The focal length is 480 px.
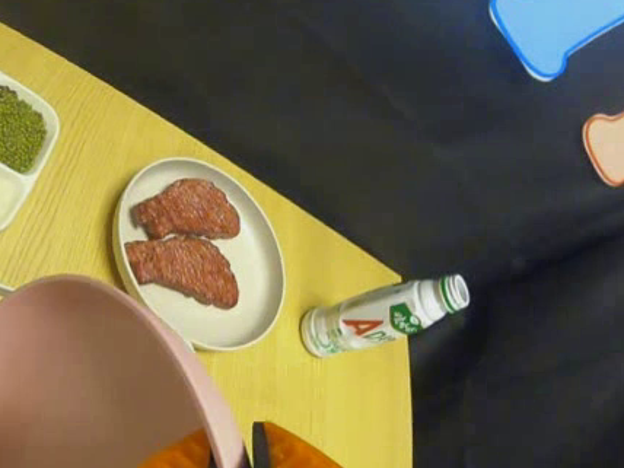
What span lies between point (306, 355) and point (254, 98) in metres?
0.357

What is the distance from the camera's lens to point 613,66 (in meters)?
0.498

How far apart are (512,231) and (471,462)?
1.761ft

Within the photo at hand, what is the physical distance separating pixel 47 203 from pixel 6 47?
0.710 feet

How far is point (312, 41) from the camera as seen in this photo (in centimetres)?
48.9

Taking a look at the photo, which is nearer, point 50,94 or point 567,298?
point 50,94

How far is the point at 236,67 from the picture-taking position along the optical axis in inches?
20.27

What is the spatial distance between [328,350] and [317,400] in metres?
0.069

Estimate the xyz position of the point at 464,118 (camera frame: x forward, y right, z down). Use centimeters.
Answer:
(58.7, 20.2, -17.0)

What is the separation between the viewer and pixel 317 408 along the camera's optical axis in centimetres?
51.7

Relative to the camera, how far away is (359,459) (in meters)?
0.532

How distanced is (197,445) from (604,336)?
2.979 ft

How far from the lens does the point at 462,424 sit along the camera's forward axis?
886mm

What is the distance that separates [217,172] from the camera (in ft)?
1.669

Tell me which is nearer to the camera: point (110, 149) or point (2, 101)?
point (2, 101)

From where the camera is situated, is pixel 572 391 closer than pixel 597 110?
No

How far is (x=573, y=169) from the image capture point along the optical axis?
0.662m

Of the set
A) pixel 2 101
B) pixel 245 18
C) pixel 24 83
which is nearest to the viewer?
pixel 2 101

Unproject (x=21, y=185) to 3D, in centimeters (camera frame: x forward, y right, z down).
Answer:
(32.9, -23.0, -4.6)

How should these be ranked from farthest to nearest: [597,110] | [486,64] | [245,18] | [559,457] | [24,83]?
[559,457] > [597,110] > [486,64] > [245,18] > [24,83]

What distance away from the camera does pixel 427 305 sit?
1.520ft

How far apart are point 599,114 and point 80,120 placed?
65.9 cm

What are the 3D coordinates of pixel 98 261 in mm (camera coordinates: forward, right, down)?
(374, -179, 27)
